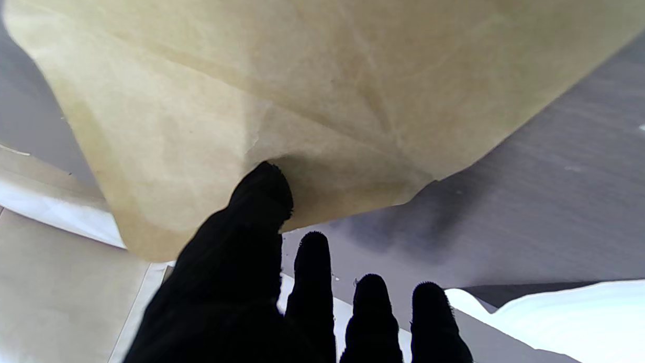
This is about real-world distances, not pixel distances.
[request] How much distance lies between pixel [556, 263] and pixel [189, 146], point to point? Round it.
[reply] 0.16 metres.
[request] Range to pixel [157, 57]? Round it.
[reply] 0.10 metres.
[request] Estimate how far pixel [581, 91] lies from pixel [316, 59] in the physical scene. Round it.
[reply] 0.06 metres.
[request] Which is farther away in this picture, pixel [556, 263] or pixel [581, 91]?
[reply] Pixel [556, 263].
